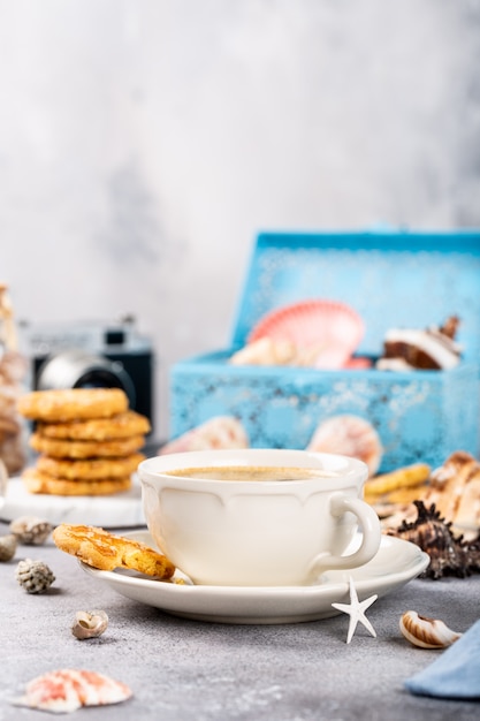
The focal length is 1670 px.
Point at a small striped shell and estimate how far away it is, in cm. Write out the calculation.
Position in the image: (71, 691)
Edges: (13, 700), (128, 688)
Span in the image = sqrt((128 - 13)**2 + (700 - 688)**2) = 116 px
Physical span ~ 4.1 cm
Depth = focal length * physical span / span in the image = 1670 * 4.1 / 116 = 59.0 cm
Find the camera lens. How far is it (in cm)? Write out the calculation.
Position in the image: (84, 373)
Edges: (40, 367), (131, 380)
Span in the image = sqrt((131 - 40)**2 + (380 - 367)**2) = 92 px
Physical span ~ 6.8 cm
Depth = focal length * physical span / span in the image = 1670 * 6.8 / 92 = 123.4 cm
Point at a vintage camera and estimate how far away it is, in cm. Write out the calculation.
Position in the image: (93, 359)
Edges: (24, 342), (153, 373)
Span in the image = sqrt((153 - 24)**2 + (373 - 342)**2) = 133 px
Physical span ~ 10.4 cm
Depth = focal length * physical span / span in the image = 1670 * 10.4 / 133 = 130.6 cm
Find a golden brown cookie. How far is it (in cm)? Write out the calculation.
Position in the image: (111, 551)
Edges: (52, 533), (174, 569)
Span in the image = sqrt((174 - 52)**2 + (569 - 533)**2) = 127 px
Physical span ~ 5.3 cm
Depth = focal length * physical span / span in the image = 1670 * 5.3 / 127 = 69.7 cm
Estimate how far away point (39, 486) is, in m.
0.94
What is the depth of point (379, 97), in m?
1.70
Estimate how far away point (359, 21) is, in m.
1.69
